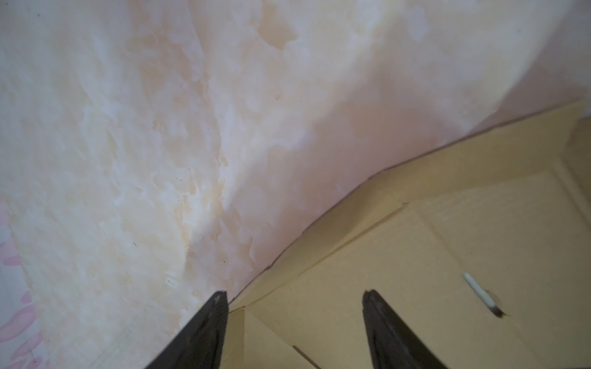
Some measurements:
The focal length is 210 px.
How far across, left or right, is the cardboard located at <483, 208> from the jaws?
Right by 10.2 cm.
in gripper frame, up/down to the cardboard located at <483, 208>?
Up by 2.8 cm.
remaining gripper advance to the cardboard located at <483, 208>?
Approx. 3.0 cm.
